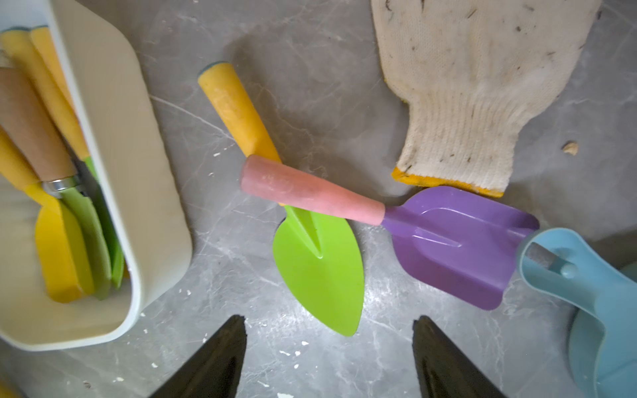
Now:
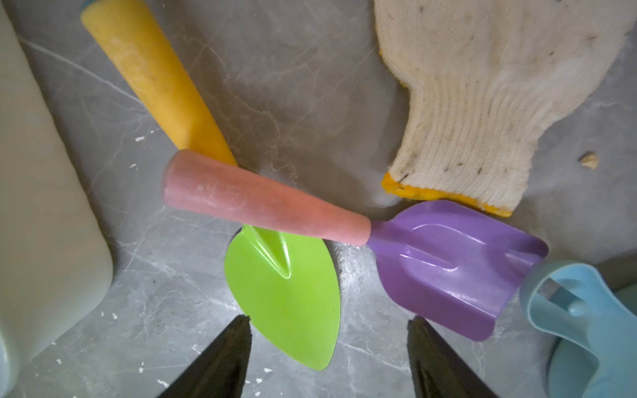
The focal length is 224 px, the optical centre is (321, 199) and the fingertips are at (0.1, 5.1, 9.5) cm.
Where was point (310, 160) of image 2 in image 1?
[337, 162]
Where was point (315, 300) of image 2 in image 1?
[343, 275]
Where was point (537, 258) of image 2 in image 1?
[530, 231]
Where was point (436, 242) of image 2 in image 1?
[442, 224]
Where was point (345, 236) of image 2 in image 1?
[364, 216]
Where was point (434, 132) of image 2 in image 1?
[428, 133]
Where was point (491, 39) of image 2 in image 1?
[468, 63]
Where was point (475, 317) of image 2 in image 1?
[483, 289]
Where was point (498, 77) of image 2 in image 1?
[477, 89]
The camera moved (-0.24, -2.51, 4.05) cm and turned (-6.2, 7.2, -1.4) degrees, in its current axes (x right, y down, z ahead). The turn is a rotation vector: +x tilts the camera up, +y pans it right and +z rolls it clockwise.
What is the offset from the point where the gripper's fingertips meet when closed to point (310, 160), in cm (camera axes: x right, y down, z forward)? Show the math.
Same point in image 1: (337, 162)
Lens distortion: small
Without the rotation = (337, 162) rotated by (6.2, -7.2, 1.4) degrees = (310, 137)
Parallax in y = 137 - 160 = -23 px
Pixels from centre = 137 - 199 = -62 px
Depth = (focal length * move down - pixels from centre * move ahead) / parallax = (224 * (-2.51) - (-62) * 4.05) / (-23) = (-562.24 - (-251.1)) / (-23) = -311.14 / (-23) = 13.5 cm
Right of the camera: about -0.6 cm
Down from the camera: about -2.2 cm
Offset = (right, down, depth) - fingertips = (-0.6, -2.2, 13.5) - (0.1, 5.1, 9.5) = (-0.7, -7.3, 4.0) cm
Between the fingers? no
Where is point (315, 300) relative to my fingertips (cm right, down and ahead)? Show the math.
Same point in image 1: (343, 275)
Lens distortion: small
Without the rotation = (343, 275) rotated by (6.2, -7.2, 1.4) degrees = (313, 249)
Parallax in y = 249 - 300 = -51 px
Pixels from centre = 249 - 199 = 50 px
Depth = (focal length * move down - pixels from centre * move ahead) / parallax = (224 * (-2.51) - 50 * 4.05) / (-51) = (-562.24 - 202.5) / (-51) = -764.74 / (-51) = 15.0 cm
Right of the camera: about -0.4 cm
Down from the camera: about 6.3 cm
Offset = (right, down, depth) - fingertips = (-0.4, 6.3, 15.0) - (0.1, 5.1, 9.5) = (-0.5, 1.2, 5.5) cm
Between the fingers? no
